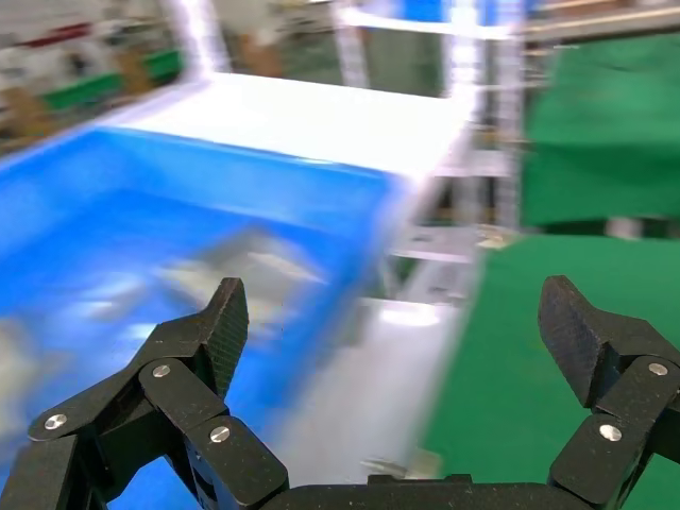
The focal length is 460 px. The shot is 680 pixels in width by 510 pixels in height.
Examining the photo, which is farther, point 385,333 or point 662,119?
point 662,119

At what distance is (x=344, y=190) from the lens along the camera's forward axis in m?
0.409

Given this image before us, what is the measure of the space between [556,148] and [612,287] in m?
0.816

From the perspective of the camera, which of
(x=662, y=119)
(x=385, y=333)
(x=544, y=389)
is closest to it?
(x=544, y=389)

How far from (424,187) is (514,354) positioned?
285 mm

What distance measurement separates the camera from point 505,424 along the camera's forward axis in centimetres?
54.7

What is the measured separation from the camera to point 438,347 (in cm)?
83.7

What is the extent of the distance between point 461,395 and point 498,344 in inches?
4.33

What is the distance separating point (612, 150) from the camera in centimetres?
136.0

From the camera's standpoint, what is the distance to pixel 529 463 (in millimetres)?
500

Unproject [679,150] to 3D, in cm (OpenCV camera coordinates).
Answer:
(100.0, -30.9, 131.1)

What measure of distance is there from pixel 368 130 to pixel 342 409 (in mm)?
445

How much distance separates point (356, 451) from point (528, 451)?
26.6cm

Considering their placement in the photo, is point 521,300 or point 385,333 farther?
point 385,333

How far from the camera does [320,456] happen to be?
69.2 centimetres

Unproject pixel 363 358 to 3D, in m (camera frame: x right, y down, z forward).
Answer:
(0.045, 0.191, 0.849)

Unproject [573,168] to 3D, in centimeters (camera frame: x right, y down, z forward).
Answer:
(73.1, -27.1, 141.5)

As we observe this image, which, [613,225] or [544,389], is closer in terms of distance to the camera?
[544,389]

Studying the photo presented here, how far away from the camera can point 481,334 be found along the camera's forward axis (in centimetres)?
68.1

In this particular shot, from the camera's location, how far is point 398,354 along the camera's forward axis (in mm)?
842

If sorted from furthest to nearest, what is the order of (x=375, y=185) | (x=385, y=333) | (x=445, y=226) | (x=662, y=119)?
1. (x=445, y=226)
2. (x=662, y=119)
3. (x=385, y=333)
4. (x=375, y=185)

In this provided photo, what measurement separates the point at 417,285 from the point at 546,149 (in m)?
0.616

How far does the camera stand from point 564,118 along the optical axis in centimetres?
150.7
